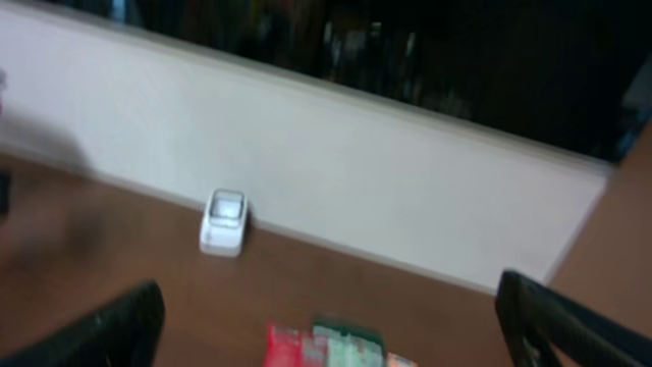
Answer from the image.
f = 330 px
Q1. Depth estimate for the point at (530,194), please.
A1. 0.731 meters

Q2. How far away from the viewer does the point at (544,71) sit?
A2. 0.661 meters

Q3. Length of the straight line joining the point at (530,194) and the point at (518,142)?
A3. 0.123 meters

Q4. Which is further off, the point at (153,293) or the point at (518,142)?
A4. the point at (518,142)

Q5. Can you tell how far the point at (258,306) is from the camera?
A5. 0.631 meters

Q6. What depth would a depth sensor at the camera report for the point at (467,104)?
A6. 0.707 meters

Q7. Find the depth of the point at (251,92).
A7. 0.726 meters

